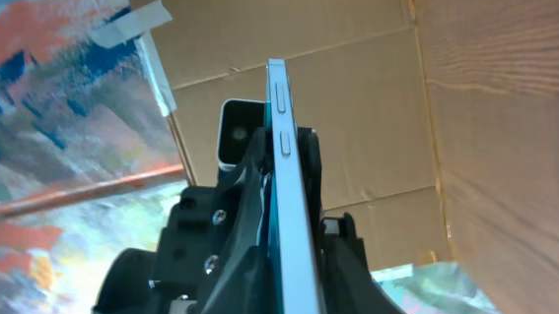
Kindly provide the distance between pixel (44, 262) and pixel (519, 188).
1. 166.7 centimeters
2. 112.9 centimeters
2.
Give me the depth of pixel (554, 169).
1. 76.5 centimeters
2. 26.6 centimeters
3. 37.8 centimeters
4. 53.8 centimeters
3.
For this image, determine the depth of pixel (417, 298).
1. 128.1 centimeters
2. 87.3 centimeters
2.
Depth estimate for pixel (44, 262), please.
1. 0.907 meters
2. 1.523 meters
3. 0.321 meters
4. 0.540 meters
1.
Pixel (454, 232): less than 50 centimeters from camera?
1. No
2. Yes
1.
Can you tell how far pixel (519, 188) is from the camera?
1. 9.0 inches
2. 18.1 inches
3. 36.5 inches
2.
